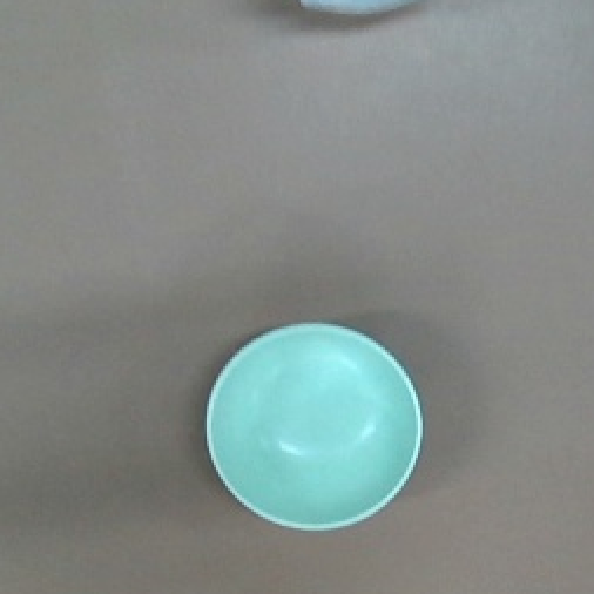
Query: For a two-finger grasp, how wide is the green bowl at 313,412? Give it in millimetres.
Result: 138 millimetres
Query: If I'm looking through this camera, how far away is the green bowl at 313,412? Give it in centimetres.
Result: 60.9 centimetres
